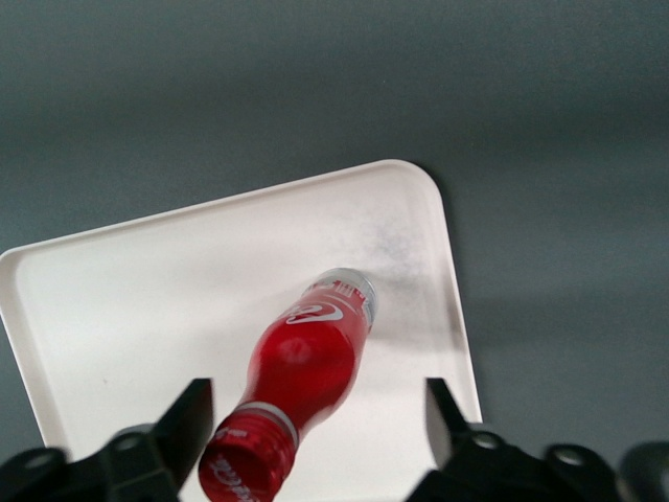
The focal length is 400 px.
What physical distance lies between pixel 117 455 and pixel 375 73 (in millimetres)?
257

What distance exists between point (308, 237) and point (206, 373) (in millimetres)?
144

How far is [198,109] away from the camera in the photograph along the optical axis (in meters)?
0.295

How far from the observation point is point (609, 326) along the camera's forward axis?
275mm

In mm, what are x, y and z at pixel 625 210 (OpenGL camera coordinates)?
(187, 27, -261)

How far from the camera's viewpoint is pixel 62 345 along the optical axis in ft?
1.140

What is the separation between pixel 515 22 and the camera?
0.254 m

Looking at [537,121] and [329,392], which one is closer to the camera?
[329,392]

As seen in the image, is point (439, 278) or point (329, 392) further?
point (439, 278)

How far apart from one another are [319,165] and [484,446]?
0.741 ft

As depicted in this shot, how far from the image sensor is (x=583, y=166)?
0.261 m

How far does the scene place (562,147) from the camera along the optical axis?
10.28 inches

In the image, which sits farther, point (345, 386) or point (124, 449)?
point (345, 386)

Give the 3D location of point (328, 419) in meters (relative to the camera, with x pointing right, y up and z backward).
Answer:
(-0.009, -0.133, -0.318)

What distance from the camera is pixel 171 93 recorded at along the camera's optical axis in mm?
296

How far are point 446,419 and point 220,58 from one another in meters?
0.279

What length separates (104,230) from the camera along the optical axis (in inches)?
12.65

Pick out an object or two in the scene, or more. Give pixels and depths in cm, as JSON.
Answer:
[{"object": "coke bottle", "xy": [307, 365], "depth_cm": 16.4}, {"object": "cream-white tray", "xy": [158, 281], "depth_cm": 32.3}]
